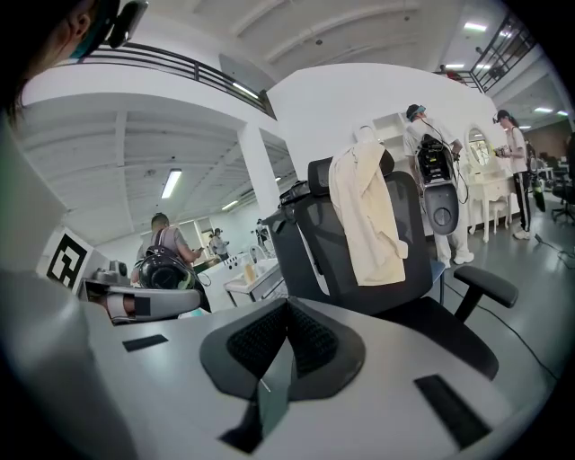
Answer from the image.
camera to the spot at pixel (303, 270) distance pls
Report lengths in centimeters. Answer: 110.3cm.
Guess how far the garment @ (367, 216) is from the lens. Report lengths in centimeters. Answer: 41.4cm.
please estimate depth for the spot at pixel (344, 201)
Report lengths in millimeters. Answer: 446mm.
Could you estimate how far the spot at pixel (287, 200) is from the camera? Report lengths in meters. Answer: 1.068m.
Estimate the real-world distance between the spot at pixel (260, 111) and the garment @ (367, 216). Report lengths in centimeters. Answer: 240.3cm.
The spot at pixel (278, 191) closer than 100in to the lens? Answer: Yes.
